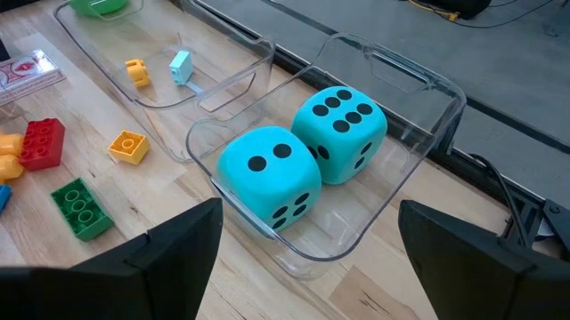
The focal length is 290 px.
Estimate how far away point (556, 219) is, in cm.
31.9
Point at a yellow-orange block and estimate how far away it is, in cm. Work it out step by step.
Pixel: (129, 148)
Edge pixels: (117, 137), (143, 156)
Size in the image = √((143 - 117)² + (156 - 137)²) = 32 px
Actual size ≈ 3.8 cm
Depth = focal length · actual size / size in the image = 290 · 3.8 / 32 = 34.4 cm
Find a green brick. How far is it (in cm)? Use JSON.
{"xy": [87, 219], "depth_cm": 29.5}
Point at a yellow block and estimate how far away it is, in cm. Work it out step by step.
Pixel: (11, 167)
Edge pixels: (12, 155), (12, 178)
Size in the image = 178 - 155 = 23 px
Actual size ≈ 2.6 cm
Depth = focal length · actual size / size in the image = 290 · 2.6 / 23 = 32.8 cm
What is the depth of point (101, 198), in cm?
32.7
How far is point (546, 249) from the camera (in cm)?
31.0
